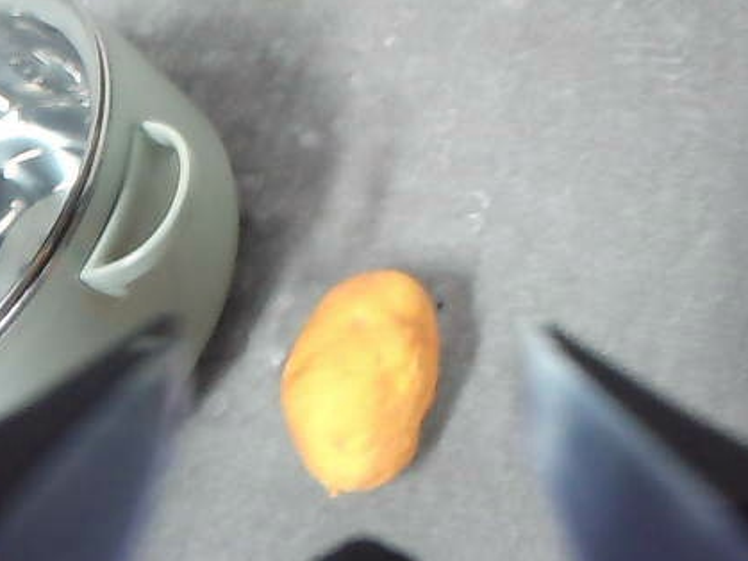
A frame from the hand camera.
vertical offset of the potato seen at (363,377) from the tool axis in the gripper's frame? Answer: down by 12.1 cm
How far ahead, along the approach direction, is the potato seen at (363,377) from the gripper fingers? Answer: 15.9 cm
